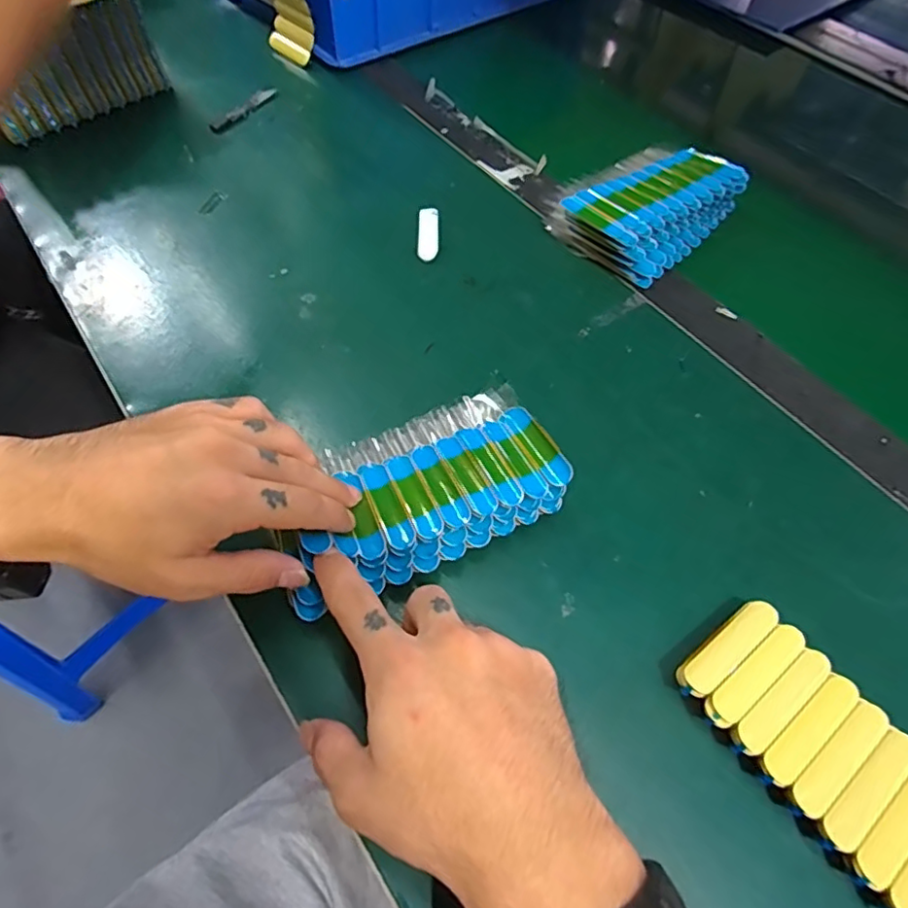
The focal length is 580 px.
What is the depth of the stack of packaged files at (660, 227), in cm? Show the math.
Edge pixels: (694, 148), (590, 259)
True size across the line of sight ≈ 12.2 cm
Apparent size = sqrt((694 - 590)^2 + (259 - 148)^2) = 152 px
Distance = focal length * true size / apparent size = 580 * 12.2 / 152 = 46.6 cm
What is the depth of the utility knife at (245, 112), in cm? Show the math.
Edge pixels: (212, 132), (275, 89)
True size across the line of sight ≈ 7.3 cm
Apparent size = sqrt((275 - 212)^2 + (132 - 89)^2) = 76 px
Distance = focal length * true size / apparent size = 580 * 7.3 / 76 = 55.7 cm
